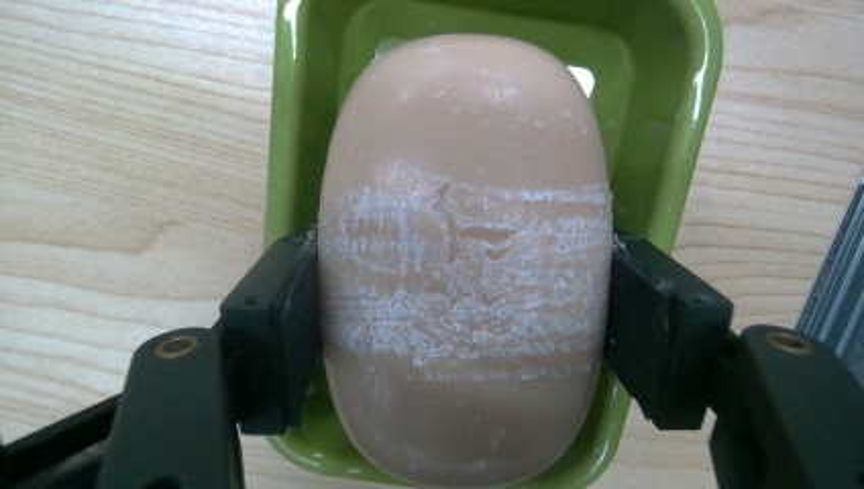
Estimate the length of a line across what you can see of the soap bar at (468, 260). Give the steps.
Real span ≈ 5.1 cm
Edge pixels: (320, 260), (608, 260)
Apparent span = 608 - 320 = 288 px
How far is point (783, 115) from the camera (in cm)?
12.7
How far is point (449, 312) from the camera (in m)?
0.072
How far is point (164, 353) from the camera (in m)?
0.063
